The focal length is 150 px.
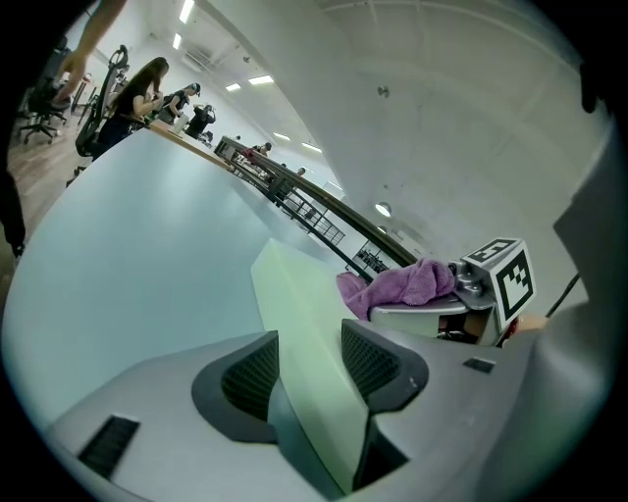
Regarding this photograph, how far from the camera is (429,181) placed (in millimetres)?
3019

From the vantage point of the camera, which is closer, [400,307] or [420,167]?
[400,307]

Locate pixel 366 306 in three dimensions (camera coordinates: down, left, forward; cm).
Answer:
(6.9, -6.4, 17.2)

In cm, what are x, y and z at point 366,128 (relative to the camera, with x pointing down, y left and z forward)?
(-278.1, -117.1, 271.9)

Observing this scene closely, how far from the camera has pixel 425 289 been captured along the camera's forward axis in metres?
0.137

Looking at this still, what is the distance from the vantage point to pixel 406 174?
333.4 cm

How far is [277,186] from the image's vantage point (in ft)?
3.508

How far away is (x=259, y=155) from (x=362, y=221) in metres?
1.152

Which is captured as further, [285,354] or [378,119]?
[378,119]

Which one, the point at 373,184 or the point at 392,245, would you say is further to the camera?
the point at 373,184

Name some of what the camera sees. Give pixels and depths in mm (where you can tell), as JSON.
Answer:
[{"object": "purple cloth", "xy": [397, 286], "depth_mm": 161}, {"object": "board", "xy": [285, 294]}]

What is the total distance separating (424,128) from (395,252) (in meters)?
3.137

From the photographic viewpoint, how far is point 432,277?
0.136 metres

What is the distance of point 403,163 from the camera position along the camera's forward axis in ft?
10.163

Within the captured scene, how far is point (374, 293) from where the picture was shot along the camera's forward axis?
170 millimetres

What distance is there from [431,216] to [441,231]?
78.3cm

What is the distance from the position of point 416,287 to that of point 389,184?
4956 mm

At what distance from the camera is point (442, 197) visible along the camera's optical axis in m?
3.088
